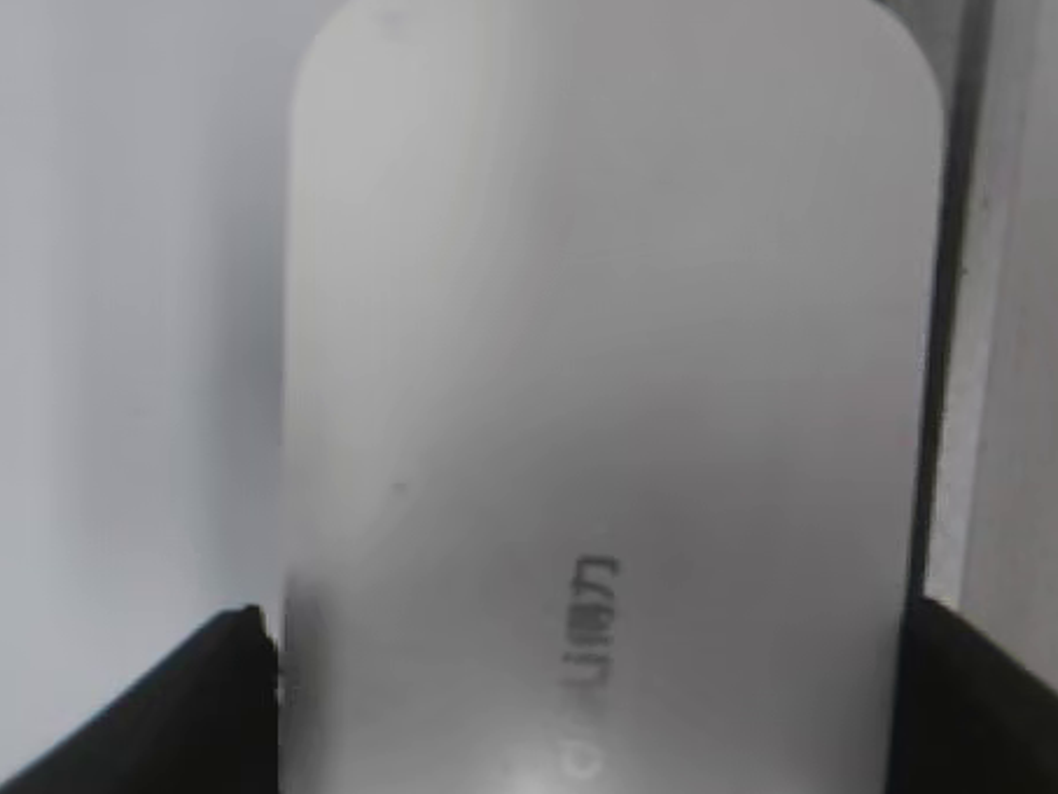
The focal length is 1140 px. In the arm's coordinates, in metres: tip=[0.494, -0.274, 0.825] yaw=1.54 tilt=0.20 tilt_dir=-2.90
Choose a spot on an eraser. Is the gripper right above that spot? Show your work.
Eraser: pixel (601, 344)
Where the gripper would land: (571, 680)
Offset right in the image ≈ 0.003 m
Offset up in the image ≈ 0.037 m
Image right, in the arm's axes = (cos(yaw), sin(yaw)) = (cos(1.54), sin(1.54)) = (0.031, 1.000)
Image up, in the arm's axes = (-sin(yaw), cos(yaw)) = (-1.000, 0.031)
Move = offset right × image right + offset up × image up = 0.003 × (0.031, 1.000) + 0.037 × (-1.000, 0.031) = (-0.037, 0.004) m
Target = tip + move = (0.494, -0.274) + (-0.037, 0.004) = (0.457, -0.270) m
Distance to move = √((-0.037)² + 0.004²) = 0.037 m
Lined up (within 0.02 m)? 0.037 ≥ 0.02, so no
